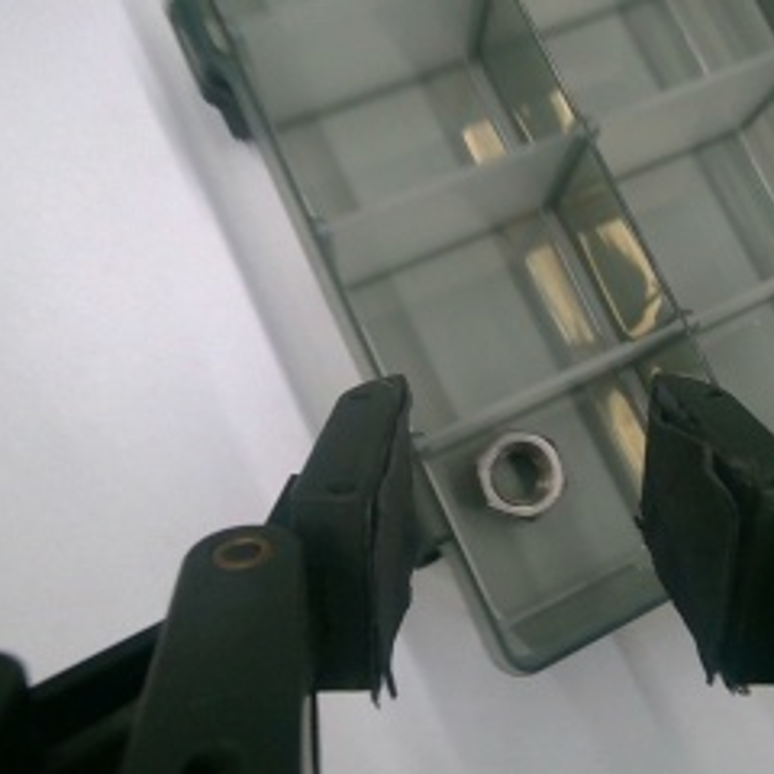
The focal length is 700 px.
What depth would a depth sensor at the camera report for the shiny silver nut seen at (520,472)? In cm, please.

17.5

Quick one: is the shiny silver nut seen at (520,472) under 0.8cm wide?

No

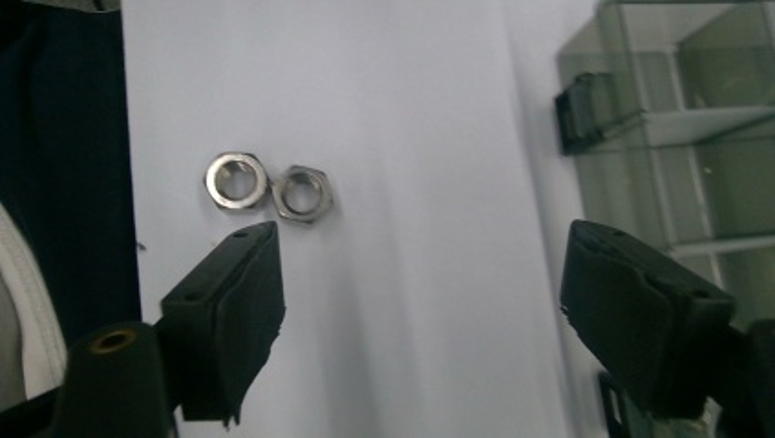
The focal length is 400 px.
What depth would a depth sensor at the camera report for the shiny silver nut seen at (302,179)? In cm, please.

15.4

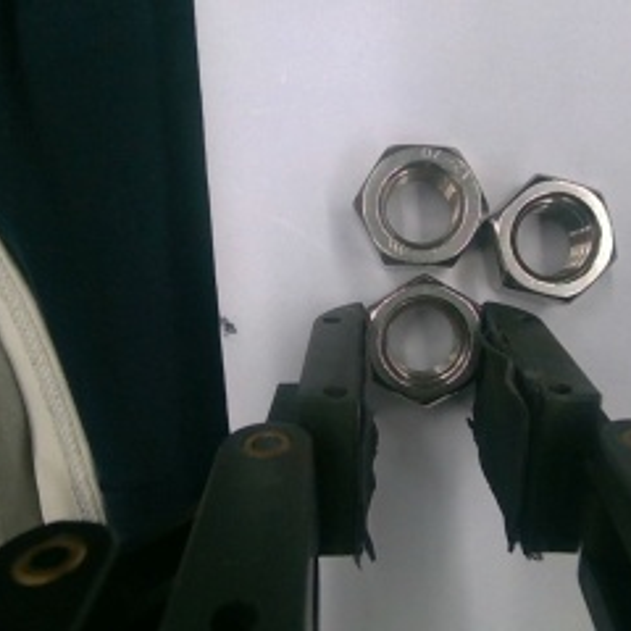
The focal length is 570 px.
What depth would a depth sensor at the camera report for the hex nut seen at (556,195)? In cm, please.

10.2

